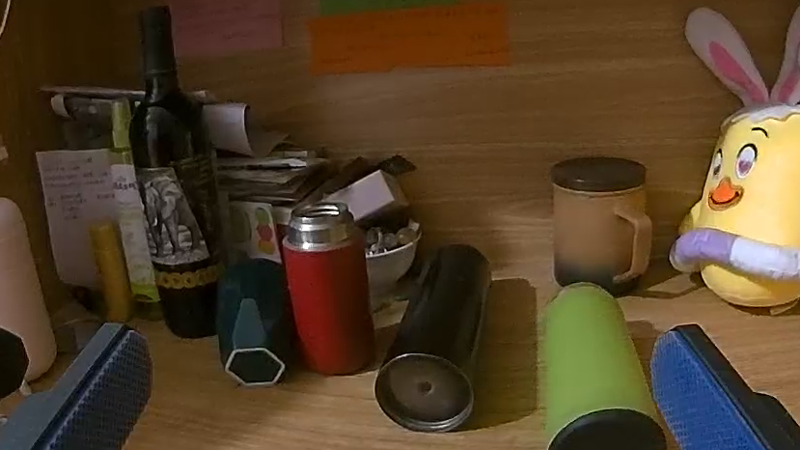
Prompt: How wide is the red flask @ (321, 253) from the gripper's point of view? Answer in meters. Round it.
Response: Around 0.06 meters, I'd say.

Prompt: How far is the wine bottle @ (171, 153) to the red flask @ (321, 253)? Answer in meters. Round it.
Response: My estimate is 0.16 meters.

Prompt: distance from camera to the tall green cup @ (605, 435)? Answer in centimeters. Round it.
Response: Close to 27 centimeters.

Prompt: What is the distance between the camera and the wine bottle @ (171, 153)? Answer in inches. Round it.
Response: Maybe 19 inches.

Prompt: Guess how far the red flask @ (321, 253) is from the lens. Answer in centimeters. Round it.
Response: 41 centimeters.

